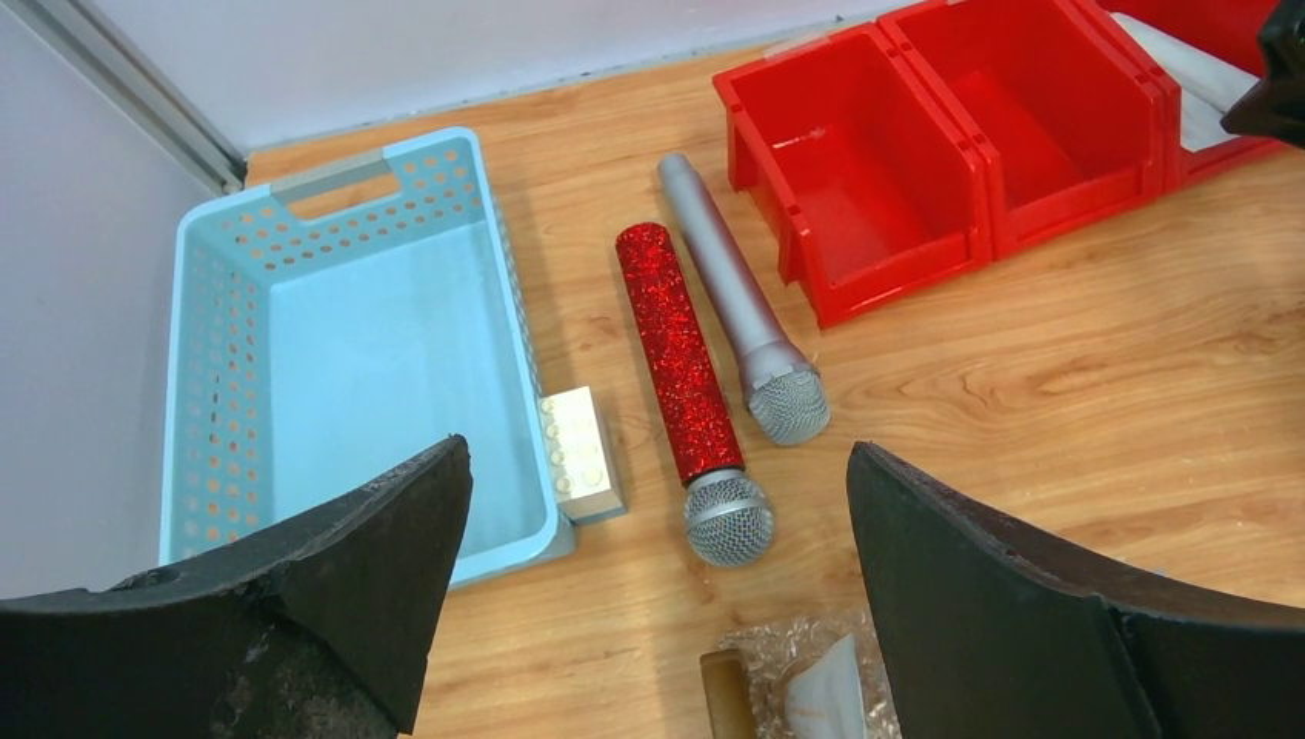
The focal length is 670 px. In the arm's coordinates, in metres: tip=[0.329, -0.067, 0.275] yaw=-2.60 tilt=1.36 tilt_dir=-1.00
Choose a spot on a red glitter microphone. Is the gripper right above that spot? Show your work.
Red glitter microphone: at (727, 508)
Going straight down, the gripper lands at: (719, 611)
Offset right in the picture ≈ 0.008 m
Offset up in the picture ≈ 0.046 m
Picture right, in the arm's axes = (cos(yaw), sin(yaw)) = (cos(-2.60), sin(-2.60)) = (-0.857, -0.516)
Picture up, in the arm's axes = (-sin(yaw), cos(yaw)) = (0.516, -0.857)
Move = offset right × picture right + offset up × picture up = 0.008 × (-0.857, -0.516) + 0.046 × (0.516, -0.857) = (0.017, -0.044) m
Target = tip + move = (0.329, -0.067) + (0.017, -0.044) = (0.346, -0.111) m
Distance to move = √(0.017² + (-0.044)²) = 0.047 m
Lined up (within 0.02 m)? 0.047 ≥ 0.02, so no
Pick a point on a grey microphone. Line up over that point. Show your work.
Grey microphone: at (776, 373)
Going straight down, the gripper lands at: (719, 611)
Offset right in the picture ≈ 0.039 m
Offset up in the picture ≈ 0.126 m
Picture right, in the arm's axes = (cos(yaw), sin(yaw)) = (cos(-2.60), sin(-2.60)) = (-0.857, -0.516)
Picture up, in the arm's axes = (-sin(yaw), cos(yaw)) = (0.516, -0.857)
Move = offset right × picture right + offset up × picture up = 0.039 × (-0.857, -0.516) + 0.126 × (0.516, -0.857) = (0.032, -0.128) m
Target = tip + move = (0.329, -0.067) + (0.032, -0.128) = (0.361, -0.195) m
Distance to move = √(0.032² + (-0.128)²) = 0.132 m
Lined up already (within 0.02 m)? 0.132 ≥ 0.02, so no
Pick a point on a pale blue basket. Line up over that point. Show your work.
Pale blue basket: at (351, 339)
Going straight down, the gripper lands at: (719, 611)
Offset right in the picture ≈ -0.262 m
Offset up in the picture ≈ 0.189 m
Picture right, in the arm's axes = (cos(yaw), sin(yaw)) = (cos(-2.60), sin(-2.60)) = (-0.857, -0.516)
Picture up, in the arm's axes = (-sin(yaw), cos(yaw)) = (0.516, -0.857)
Move = offset right × picture right + offset up × picture up = -0.262 × (-0.857, -0.516) + 0.189 × (0.516, -0.857) = (0.322, -0.027) m
Target = tip + move = (0.329, -0.067) + (0.322, -0.027) = (0.651, -0.094) m
Distance to move = √(0.322² + (-0.027)²) = 0.323 m
Lined up already (within 0.02 m)? 0.323 ≥ 0.02, so no
